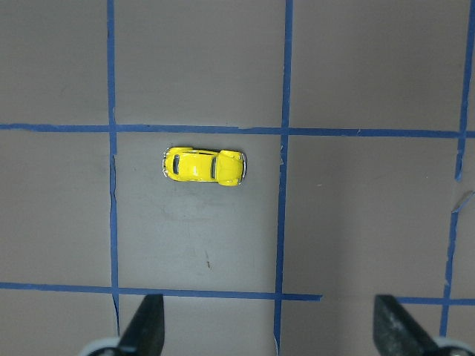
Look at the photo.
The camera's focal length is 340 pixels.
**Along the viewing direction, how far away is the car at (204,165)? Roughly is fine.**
45 centimetres

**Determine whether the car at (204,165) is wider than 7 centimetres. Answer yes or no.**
no

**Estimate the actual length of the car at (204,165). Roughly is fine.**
11 centimetres

